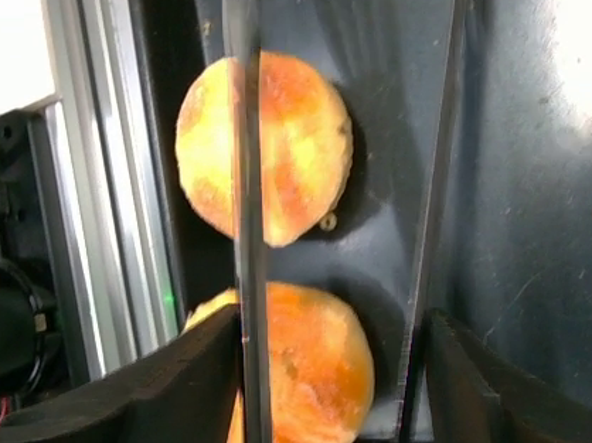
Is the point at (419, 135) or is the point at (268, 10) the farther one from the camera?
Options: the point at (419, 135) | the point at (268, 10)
the point at (268, 10)

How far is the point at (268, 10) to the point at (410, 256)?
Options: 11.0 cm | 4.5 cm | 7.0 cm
11.0 cm

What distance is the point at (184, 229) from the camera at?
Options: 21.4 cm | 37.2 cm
21.4 cm

